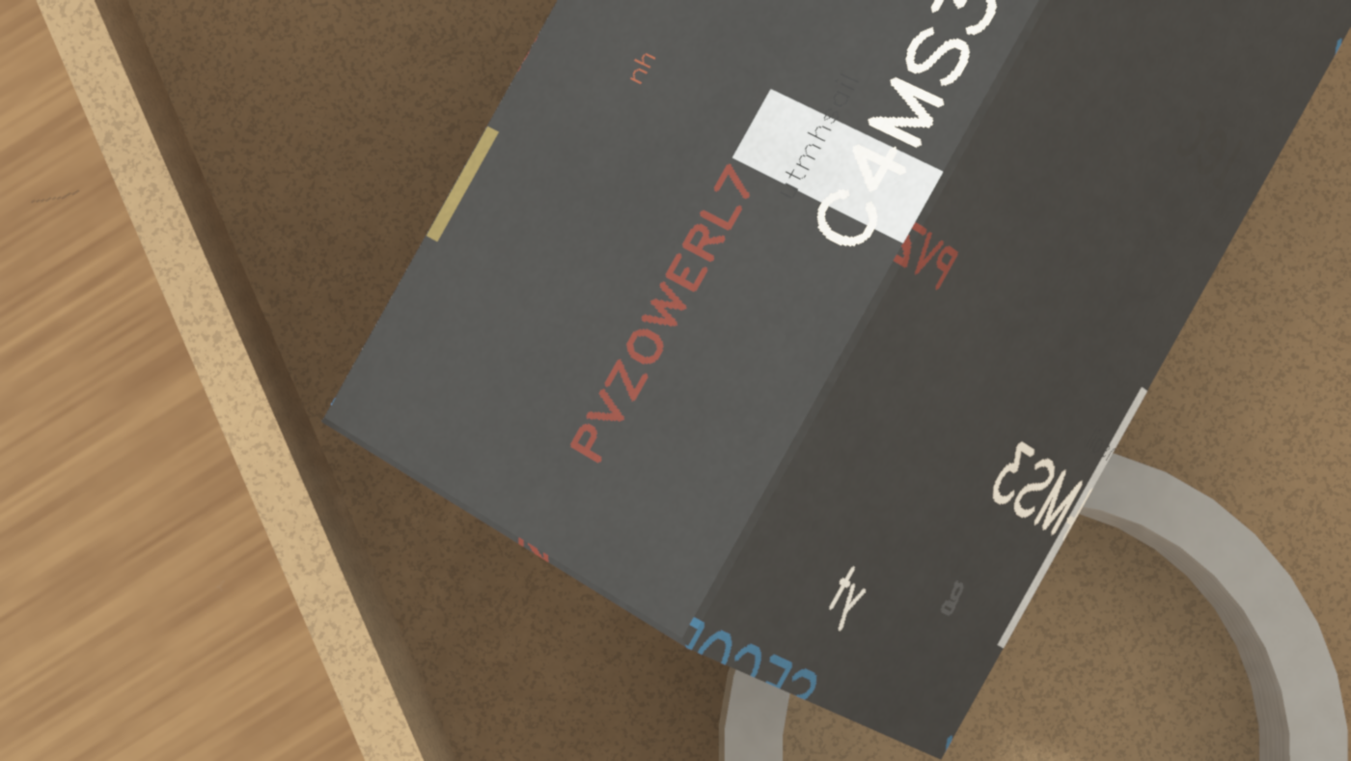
1. I need the actual distance from the surface at (933, 45) to the surface at (572, 92), not the on-screen one.
[1] 5.4 cm
[2] 3.1 cm
1
2. I need the actual distance from the surface at (171, 592) to the surface at (500, 546), not the on-screen one.
[1] 5.2 cm
[2] 3.3 cm
1
3. I need the actual distance from the surface at (780, 454) to the surface at (333, 49), not the on-screen one.
[1] 20.3 cm
[2] 14.3 cm
[3] 41.2 cm
[4] 28.9 cm
2
4. Need depth of the surface at (171, 592) from the camera.
[1] 104.8 cm
[2] 53.9 cm
2
5. What distance is the surface at (780, 454) from the camera at?
[1] 91.6 cm
[2] 43.1 cm
2
